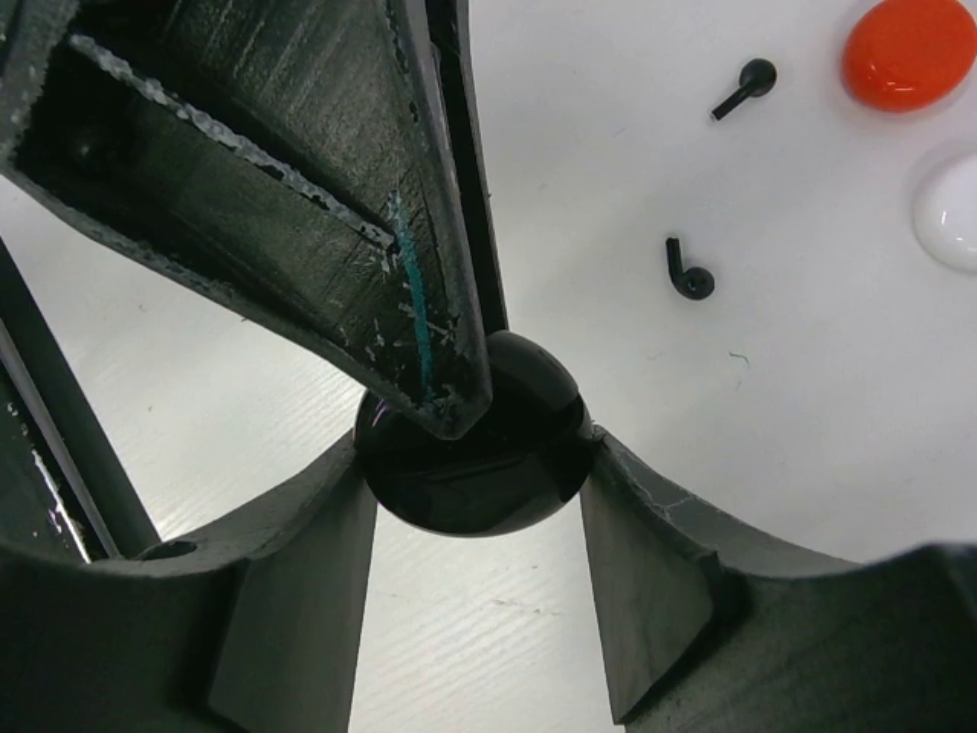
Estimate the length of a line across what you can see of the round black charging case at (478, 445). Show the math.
Physical size ≈ 4.6 cm
Edge pixels: (375, 496), (580, 396)
Size in the image = √((580 − 375)² + (496 − 396)²) = 228 px
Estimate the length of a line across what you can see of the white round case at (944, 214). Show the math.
Physical size ≈ 4.1 cm
Edge pixels: (944, 165), (944, 264)
Size in the image = 264 − 165 = 99 px
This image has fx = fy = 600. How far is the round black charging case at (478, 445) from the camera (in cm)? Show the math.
Distance = focal length × physical size ÷ size in the image = 600 × 4.6 ÷ 228 = 12.1 cm
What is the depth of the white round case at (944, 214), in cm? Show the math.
Distance = focal length × physical size ÷ size in the image = 600 × 4.1 ÷ 99 = 24.8 cm
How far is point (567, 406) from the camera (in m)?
0.116
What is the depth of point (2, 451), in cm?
34.9
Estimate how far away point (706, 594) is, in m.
0.066
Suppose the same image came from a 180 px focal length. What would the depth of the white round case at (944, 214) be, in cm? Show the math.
Distance = focal length × physical size ÷ size in the image = 180 × 4.1 ÷ 99 = 7.5 cm
